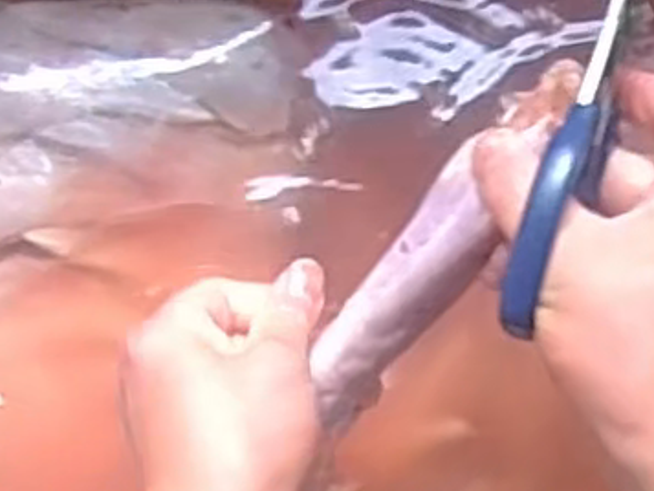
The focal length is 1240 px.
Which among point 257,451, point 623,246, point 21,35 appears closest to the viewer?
point 623,246

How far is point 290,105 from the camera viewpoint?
1.797ft

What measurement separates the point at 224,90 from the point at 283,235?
0.07 meters

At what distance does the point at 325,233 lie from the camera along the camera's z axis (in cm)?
54.2

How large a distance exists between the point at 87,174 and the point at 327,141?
10.4cm

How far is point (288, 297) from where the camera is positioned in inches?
18.94

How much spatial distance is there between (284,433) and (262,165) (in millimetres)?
155

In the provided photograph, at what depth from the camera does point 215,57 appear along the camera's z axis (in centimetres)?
54.2

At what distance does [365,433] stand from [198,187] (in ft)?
0.42

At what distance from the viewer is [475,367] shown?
1.755 ft

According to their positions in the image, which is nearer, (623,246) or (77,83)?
(623,246)

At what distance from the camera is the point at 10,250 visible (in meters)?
0.54

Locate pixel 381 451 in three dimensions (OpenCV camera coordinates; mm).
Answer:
(24, 88, 529)

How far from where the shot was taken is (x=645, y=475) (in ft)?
1.16

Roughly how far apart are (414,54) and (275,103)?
0.07 meters

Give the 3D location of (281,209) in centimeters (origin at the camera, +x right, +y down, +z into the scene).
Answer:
(-2.0, -1.6, 54.4)

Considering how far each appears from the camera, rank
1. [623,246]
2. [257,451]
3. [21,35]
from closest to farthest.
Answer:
[623,246] < [257,451] < [21,35]

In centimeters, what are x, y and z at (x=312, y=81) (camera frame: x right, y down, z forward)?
(-0.6, -7.2, 55.0)

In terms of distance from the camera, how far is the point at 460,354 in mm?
533

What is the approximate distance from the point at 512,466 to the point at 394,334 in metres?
0.13

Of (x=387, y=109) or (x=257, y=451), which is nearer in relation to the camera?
(x=257, y=451)

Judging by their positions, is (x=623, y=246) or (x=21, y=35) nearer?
(x=623, y=246)

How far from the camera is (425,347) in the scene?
53.2cm
